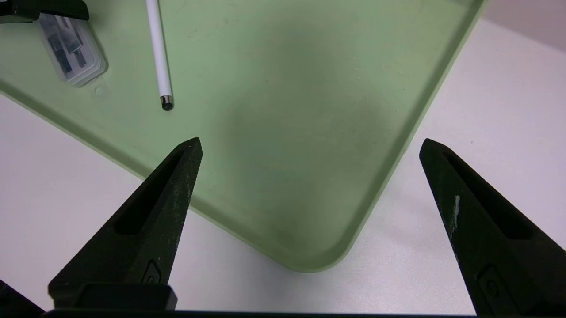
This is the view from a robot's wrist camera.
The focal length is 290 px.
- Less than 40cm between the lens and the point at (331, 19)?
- yes
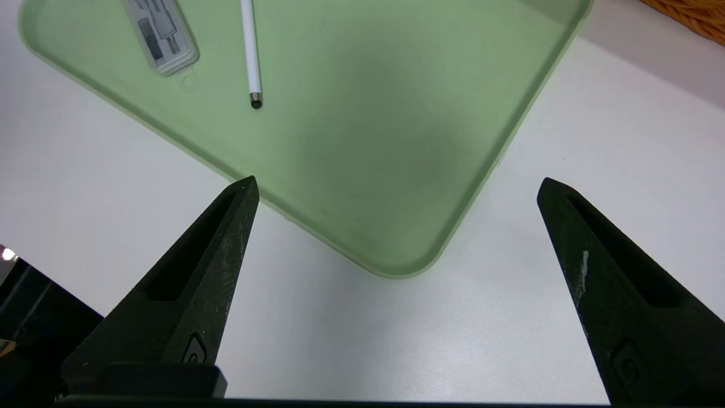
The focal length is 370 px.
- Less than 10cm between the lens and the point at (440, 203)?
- no
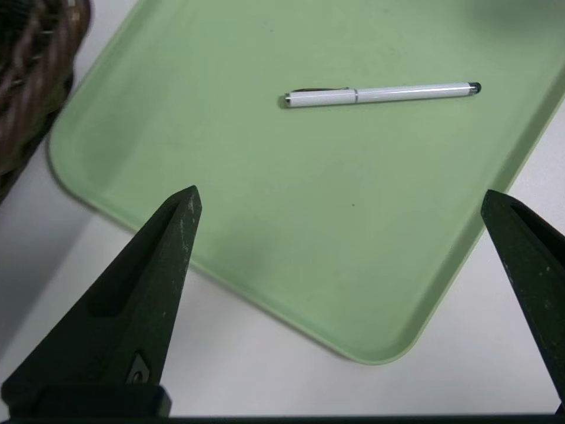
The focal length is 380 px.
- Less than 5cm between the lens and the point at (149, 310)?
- no
